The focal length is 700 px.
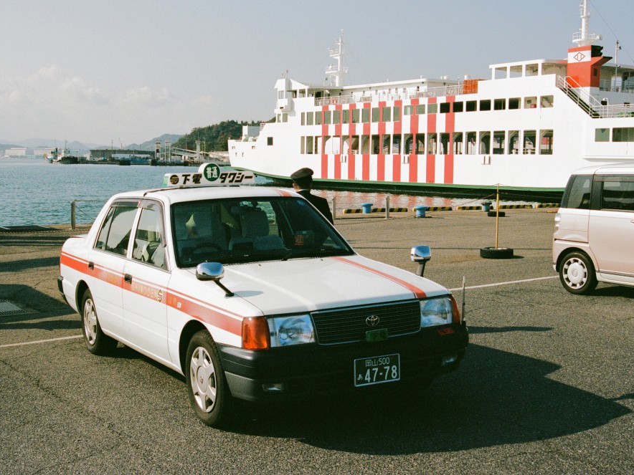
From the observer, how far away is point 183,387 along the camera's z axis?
5555 millimetres

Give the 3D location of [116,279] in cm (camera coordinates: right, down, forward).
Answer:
(-170, 36, 592)

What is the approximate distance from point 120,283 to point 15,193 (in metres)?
66.2

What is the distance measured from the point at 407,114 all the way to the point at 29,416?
4843 centimetres

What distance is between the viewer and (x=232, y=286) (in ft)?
15.4

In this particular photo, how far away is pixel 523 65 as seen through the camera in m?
44.8

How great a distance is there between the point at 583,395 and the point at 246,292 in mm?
2747

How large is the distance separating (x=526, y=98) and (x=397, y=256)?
32602 mm

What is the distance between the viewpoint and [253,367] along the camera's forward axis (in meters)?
4.20

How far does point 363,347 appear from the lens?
4.43m

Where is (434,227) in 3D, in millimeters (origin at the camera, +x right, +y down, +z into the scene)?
(3682, -315, 22153)

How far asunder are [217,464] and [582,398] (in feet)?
9.38

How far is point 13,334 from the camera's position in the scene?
298 inches

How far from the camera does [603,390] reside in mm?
5488

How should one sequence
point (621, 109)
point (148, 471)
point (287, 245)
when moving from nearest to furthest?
point (148, 471)
point (287, 245)
point (621, 109)

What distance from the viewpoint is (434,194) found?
50.9 meters

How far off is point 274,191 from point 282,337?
6.60 ft

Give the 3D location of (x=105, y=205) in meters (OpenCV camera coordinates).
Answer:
(-2.06, -0.31, 6.81)

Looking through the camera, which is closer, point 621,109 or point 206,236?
point 206,236

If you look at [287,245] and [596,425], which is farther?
[287,245]

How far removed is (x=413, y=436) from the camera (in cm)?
446

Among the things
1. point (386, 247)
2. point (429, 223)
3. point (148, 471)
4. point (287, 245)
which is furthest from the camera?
point (429, 223)

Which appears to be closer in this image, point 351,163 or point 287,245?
point 287,245
